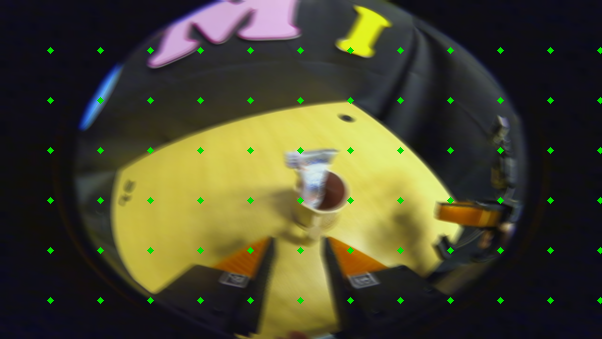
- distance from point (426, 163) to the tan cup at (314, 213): 89.4 cm.
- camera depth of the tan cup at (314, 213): 18.9 cm.
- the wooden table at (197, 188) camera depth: 30.1 cm.
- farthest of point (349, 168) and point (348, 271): Point (349, 168).
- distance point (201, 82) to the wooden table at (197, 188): 30.4 cm.
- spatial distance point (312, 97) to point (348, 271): 55.4 cm.
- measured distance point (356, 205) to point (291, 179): 16.5 cm.
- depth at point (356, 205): 31.9 cm.
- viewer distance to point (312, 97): 47.4 cm.
